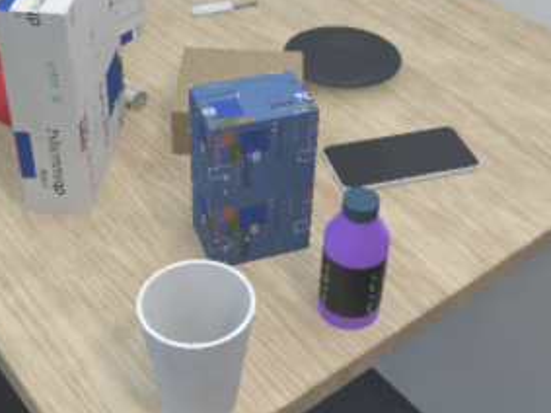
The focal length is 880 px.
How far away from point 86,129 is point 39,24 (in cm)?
12.4

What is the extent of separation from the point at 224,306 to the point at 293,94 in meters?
0.191

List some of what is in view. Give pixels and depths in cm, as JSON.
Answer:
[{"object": "box", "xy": [252, 166], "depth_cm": 74.6}, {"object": "bottle", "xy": [353, 262], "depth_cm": 71.0}, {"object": "cup", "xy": [197, 318], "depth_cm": 69.5}]

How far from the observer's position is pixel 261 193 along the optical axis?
2.527 ft

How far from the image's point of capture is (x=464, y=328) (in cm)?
159.6

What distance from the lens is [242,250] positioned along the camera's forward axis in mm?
807

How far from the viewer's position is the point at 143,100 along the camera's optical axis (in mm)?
990

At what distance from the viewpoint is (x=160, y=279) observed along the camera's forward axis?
65.7cm

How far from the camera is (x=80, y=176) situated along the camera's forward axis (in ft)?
2.715

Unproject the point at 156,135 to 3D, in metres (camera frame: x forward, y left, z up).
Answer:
(0.963, 0.129, 0.078)

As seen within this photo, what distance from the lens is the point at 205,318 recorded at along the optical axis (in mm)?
695

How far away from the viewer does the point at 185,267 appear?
0.665 meters

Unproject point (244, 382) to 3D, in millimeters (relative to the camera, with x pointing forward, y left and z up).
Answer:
(719, 24, -140)
